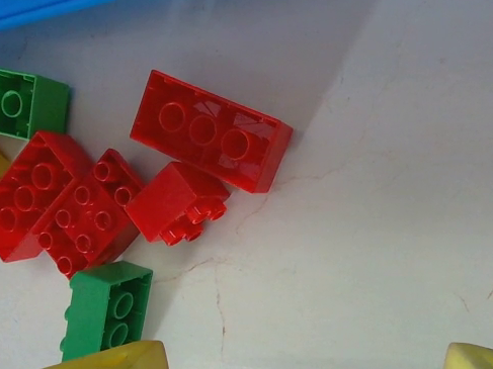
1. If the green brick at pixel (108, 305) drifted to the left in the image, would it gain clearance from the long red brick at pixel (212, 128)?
yes
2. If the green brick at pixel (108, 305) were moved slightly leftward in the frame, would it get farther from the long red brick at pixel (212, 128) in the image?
yes
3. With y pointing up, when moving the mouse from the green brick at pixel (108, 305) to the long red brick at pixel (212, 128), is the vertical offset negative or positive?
positive
